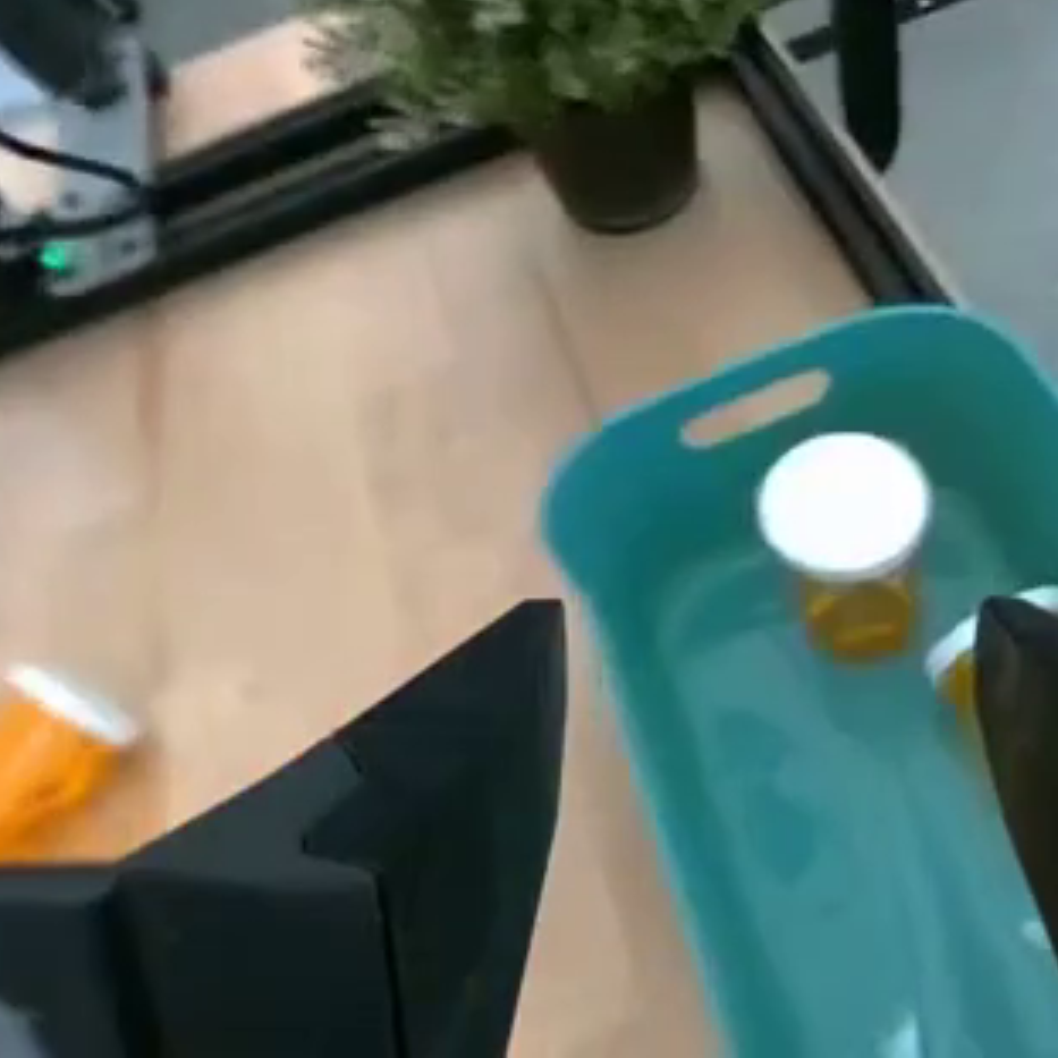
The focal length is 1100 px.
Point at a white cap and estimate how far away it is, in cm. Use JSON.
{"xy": [841, 498], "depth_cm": 30.0}
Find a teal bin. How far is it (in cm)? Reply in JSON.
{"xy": [848, 886], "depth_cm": 30.7}
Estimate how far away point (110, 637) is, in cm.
41.5
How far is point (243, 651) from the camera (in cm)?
39.8
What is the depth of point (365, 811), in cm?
6.3
